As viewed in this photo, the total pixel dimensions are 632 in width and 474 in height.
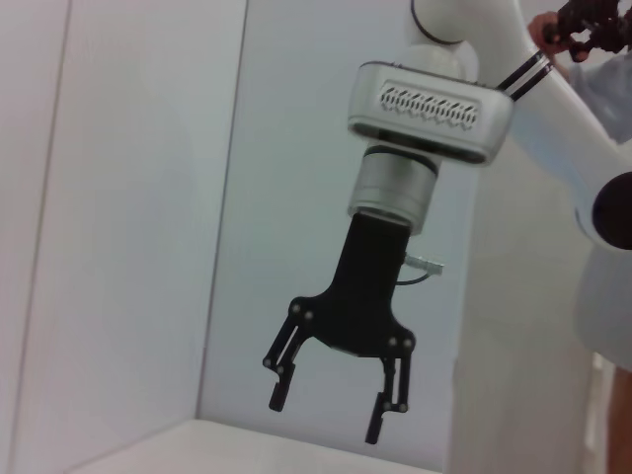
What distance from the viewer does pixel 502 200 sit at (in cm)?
174.7

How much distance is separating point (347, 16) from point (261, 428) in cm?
66.4

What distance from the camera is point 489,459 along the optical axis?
5.801 ft

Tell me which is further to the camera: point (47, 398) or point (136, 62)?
point (136, 62)

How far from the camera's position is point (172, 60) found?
31.54 inches

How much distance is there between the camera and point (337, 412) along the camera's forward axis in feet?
3.026

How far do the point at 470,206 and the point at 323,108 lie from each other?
0.916ft

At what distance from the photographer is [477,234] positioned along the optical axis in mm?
1764

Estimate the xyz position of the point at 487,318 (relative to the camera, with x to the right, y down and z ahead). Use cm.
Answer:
(51.9, 23.0, 176.4)

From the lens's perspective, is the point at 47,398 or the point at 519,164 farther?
the point at 519,164

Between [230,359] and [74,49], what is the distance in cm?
53.4

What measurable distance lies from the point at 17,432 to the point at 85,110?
13.07 inches

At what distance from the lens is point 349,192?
0.947 m

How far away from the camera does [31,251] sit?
584 mm

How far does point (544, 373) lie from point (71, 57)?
1.557 m

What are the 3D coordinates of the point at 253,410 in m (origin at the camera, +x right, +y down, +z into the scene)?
(-0.089, 0.269, 0.952)

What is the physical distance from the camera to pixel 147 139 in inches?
29.98

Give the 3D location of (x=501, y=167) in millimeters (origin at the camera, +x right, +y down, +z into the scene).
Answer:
(554, -210, 1748)

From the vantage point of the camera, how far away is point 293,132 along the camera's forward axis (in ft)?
3.198

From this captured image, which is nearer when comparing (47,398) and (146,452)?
(47,398)

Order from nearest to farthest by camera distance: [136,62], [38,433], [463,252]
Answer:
[38,433], [136,62], [463,252]

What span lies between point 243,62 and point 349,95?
0.614 ft

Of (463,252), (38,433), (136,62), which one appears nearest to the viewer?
(38,433)
